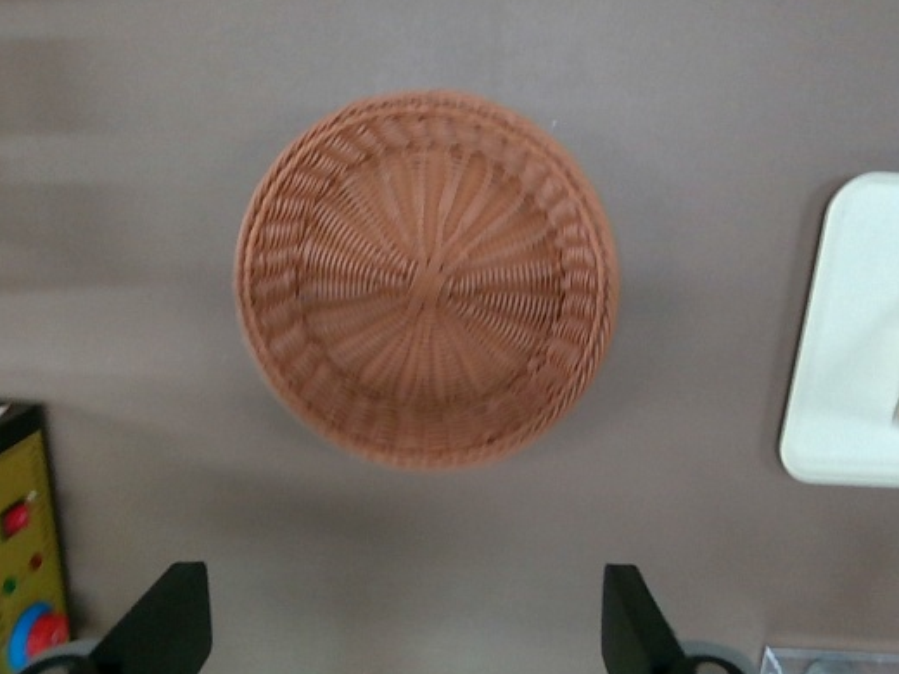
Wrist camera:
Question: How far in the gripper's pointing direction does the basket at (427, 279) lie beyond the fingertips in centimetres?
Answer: 40.5 centimetres or so.

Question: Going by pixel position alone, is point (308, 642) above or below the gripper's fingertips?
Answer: In the 2D image, point (308, 642) is below the gripper's fingertips.

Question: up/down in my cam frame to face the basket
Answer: Direction: up.

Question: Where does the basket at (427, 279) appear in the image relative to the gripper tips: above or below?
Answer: In the image, the basket at (427, 279) is above the gripper tips.

